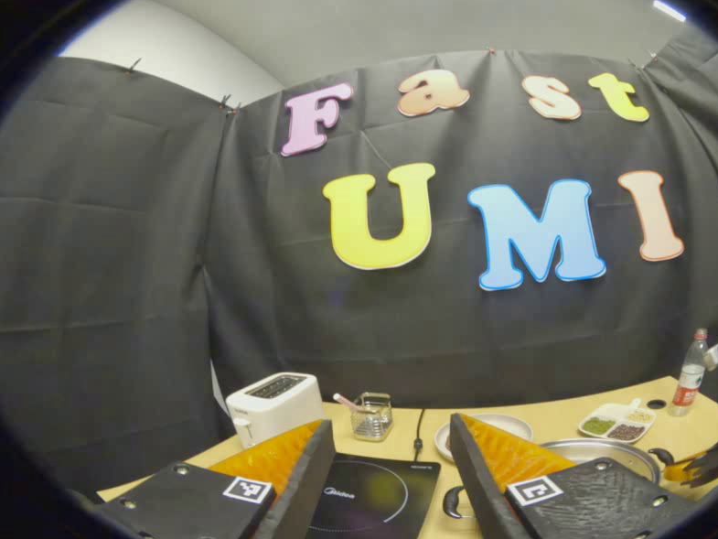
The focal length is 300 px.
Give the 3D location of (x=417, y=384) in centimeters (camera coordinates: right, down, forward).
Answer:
(16.7, 39.1, 79.7)

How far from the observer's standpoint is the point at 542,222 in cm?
68.6

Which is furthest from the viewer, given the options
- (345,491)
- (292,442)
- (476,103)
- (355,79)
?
(355,79)

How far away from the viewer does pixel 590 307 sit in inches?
24.19

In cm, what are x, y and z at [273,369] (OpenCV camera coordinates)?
(-32.3, 41.2, 99.4)

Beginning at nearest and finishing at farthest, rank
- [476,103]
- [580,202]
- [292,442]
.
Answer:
[292,442]
[580,202]
[476,103]

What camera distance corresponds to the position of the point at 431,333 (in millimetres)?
791

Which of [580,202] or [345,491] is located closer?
[345,491]

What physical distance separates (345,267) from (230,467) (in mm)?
812

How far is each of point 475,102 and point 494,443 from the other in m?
1.069

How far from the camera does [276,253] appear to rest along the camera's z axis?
0.993 m

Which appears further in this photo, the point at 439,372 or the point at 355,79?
the point at 355,79

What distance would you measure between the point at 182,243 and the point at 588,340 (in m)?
1.414

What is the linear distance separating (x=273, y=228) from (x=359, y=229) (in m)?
0.334

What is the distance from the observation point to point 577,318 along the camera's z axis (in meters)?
0.629

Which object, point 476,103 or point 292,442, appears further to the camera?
point 476,103

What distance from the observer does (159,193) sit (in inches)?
36.21

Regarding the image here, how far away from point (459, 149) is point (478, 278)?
458 mm

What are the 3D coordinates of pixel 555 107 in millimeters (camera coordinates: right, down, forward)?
(643, -643, 680)

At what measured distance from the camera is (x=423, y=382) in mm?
790

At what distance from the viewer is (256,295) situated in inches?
39.66

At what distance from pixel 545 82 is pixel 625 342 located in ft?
3.459

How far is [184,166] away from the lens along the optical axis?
1029 millimetres
